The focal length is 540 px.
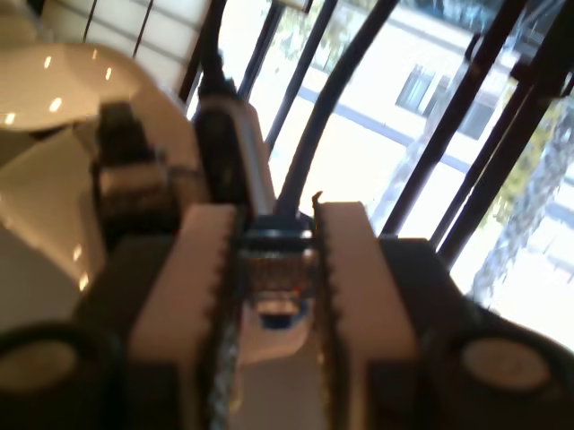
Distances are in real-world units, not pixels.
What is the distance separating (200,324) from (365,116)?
298.3cm

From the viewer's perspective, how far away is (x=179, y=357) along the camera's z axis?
0.07m

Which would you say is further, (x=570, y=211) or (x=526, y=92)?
(x=570, y=211)

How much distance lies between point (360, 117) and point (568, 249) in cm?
128.6

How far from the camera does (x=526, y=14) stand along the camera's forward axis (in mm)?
2698

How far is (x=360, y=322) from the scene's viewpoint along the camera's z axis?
7.8 centimetres

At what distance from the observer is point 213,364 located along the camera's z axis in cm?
7.7

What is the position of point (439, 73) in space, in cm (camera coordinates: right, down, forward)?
(80.9, -76.1, 286.7)

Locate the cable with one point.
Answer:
(279,240)

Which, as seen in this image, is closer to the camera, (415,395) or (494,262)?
(415,395)

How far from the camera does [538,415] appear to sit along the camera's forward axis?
2.45 inches

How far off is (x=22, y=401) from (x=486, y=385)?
0.05 m

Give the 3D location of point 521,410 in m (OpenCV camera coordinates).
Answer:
(0.027, 0.022, 0.063)

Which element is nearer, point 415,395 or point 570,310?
point 415,395

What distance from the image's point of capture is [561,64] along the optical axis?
90.20 inches

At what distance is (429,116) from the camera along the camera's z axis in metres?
2.87

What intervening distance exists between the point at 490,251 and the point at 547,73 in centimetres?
115.3

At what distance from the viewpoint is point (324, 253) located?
0.10 m
